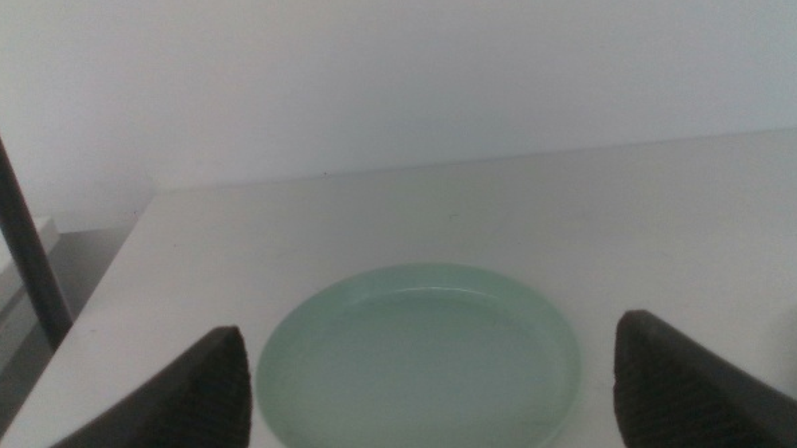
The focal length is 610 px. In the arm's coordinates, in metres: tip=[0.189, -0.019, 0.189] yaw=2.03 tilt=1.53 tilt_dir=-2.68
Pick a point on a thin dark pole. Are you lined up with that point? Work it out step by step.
Thin dark pole: pixel (22, 235)
Going straight down, the gripper lands: below the picture
Error right in the picture ≈ -0.272 m
Error up in the picture ≈ 0.269 m
Picture right, in the arm's axes = (cos(yaw), sin(yaw)) = (cos(2.03), sin(2.03)) = (-0.443, 0.896)
Picture up, in the arm's axes = (-sin(yaw), cos(yaw)) = (-0.896, -0.443)
Move = error right · picture right + error up · picture up = -0.272 · (-0.443, 0.896) + 0.269 · (-0.896, -0.443) = (-0.121, -0.363) m
Target = tip + move = (0.189, -0.019) + (-0.121, -0.363) = (0.068, -0.382) m
Length of the move = √((-0.121)² + (-0.363)²) = 0.383 m
Lined up (within 0.02 m)? 0.383 ≥ 0.02, so no
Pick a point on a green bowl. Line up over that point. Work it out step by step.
Green bowl: pixel (417, 356)
Going straight down, the gripper lands: below the picture
Error right in the picture ≈ -0.011 m
Error up in the picture ≈ 0.210 m
Picture right, in the arm's axes = (cos(yaw), sin(yaw)) = (cos(2.03), sin(2.03)) = (-0.443, 0.896)
Picture up, in the arm's axes = (-sin(yaw), cos(yaw)) = (-0.896, -0.443)
Move = error right · picture right + error up · picture up = -0.011 · (-0.443, 0.896) + 0.210 · (-0.896, -0.443) = (-0.183, -0.103) m
Target = tip + move = (0.189, -0.019) + (-0.183, -0.103) = (0.006, -0.122) m
Length of the move = √((-0.183)² + (-0.103)²) = 0.210 m
Lined up before moving (within 0.02 m)? 0.210 ≥ 0.02, so no
